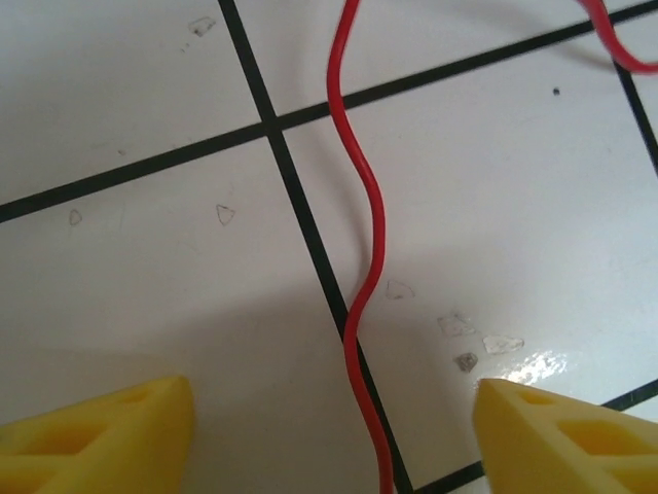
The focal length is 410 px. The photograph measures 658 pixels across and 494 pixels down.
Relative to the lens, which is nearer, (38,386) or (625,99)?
(38,386)

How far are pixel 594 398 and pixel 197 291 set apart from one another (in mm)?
108

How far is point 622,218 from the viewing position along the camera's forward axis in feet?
0.367

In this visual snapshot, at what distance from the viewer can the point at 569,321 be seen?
0.108 m

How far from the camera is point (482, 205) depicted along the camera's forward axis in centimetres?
10.8

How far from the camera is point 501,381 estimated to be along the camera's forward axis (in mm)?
88

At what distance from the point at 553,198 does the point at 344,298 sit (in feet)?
0.208

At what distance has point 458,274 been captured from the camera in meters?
0.106

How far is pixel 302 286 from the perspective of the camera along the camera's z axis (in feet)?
0.332

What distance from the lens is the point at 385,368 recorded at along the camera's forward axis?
0.335 feet

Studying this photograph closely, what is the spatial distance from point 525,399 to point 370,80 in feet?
0.273

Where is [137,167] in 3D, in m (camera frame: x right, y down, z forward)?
(-0.046, -0.020, 0.098)

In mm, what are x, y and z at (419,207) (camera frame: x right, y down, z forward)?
(24, -11, 106)

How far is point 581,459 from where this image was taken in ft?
0.197

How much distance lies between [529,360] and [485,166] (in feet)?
0.173

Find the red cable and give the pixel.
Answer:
(362, 298)
